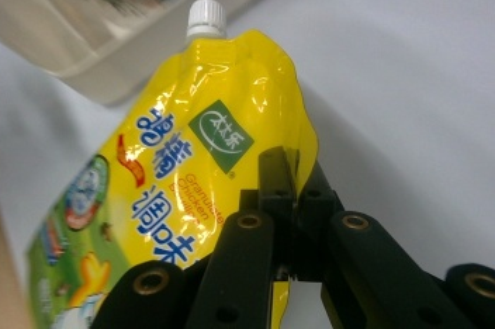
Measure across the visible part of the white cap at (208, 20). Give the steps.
Actual size ~ 2.0 cm
Edges: (189, 20), (225, 20)
Size in the image = 225 - 189 = 36 px
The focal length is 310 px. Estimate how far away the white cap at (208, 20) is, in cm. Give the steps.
Depth = focal length * actual size / size in the image = 310 * 2.0 / 36 = 17.2 cm
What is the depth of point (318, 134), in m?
0.20
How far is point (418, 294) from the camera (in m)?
0.05
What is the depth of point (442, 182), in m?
0.17
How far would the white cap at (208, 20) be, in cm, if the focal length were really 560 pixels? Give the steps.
Depth = focal length * actual size / size in the image = 560 * 2.0 / 36 = 31.1 cm
